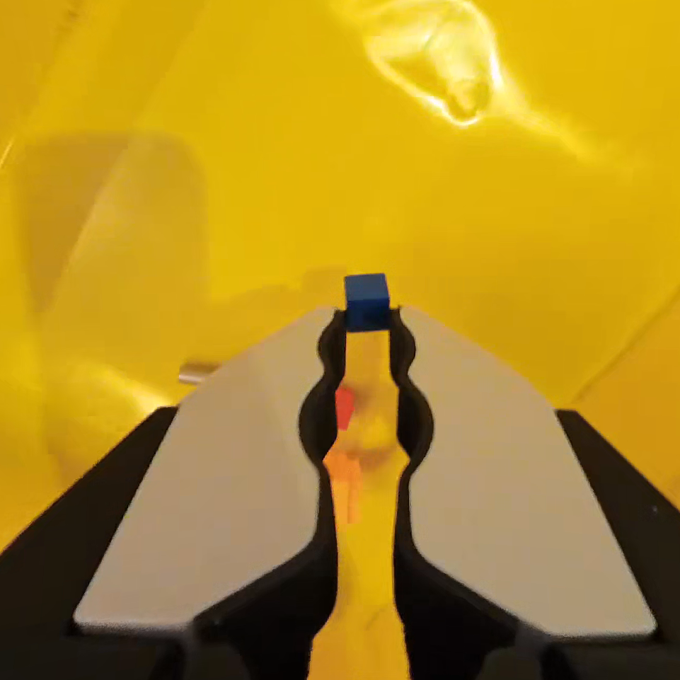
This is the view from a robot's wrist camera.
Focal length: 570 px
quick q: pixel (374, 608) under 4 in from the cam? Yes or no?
no
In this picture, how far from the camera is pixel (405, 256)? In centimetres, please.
I'd estimate 17.1 cm.
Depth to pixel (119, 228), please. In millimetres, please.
I'd estimate 165 mm.
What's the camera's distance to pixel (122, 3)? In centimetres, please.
Close to 14.4 cm.
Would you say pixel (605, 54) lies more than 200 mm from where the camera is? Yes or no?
no
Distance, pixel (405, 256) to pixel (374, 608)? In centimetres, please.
14.2 cm or so.
